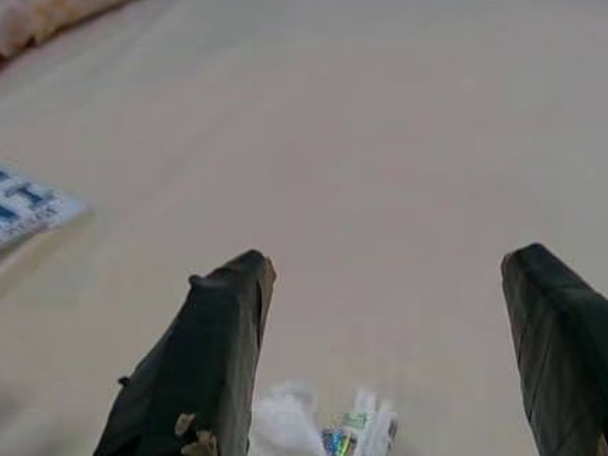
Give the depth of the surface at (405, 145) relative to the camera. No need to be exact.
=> 51cm
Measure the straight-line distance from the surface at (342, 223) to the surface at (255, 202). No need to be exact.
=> 8cm
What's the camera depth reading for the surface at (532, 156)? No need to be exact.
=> 49cm
